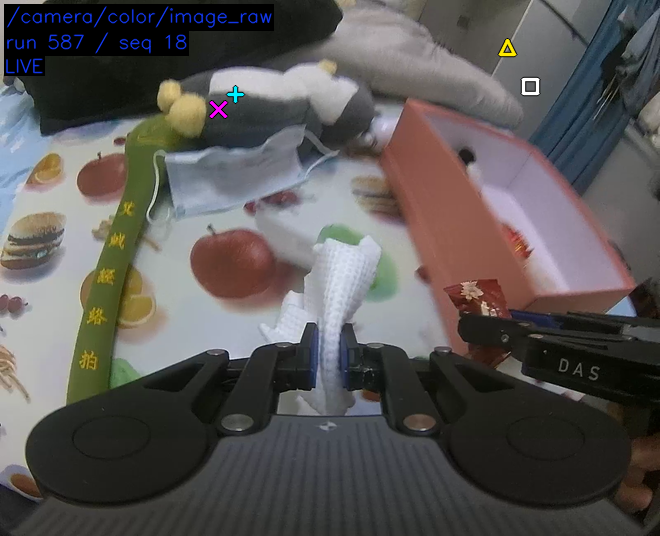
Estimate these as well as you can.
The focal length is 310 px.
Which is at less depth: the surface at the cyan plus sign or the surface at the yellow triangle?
the surface at the cyan plus sign
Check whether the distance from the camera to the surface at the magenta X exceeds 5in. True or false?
true
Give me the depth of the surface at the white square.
61.2in
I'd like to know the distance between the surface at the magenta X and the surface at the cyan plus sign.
1.3in
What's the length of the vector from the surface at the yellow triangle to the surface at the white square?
16.0in
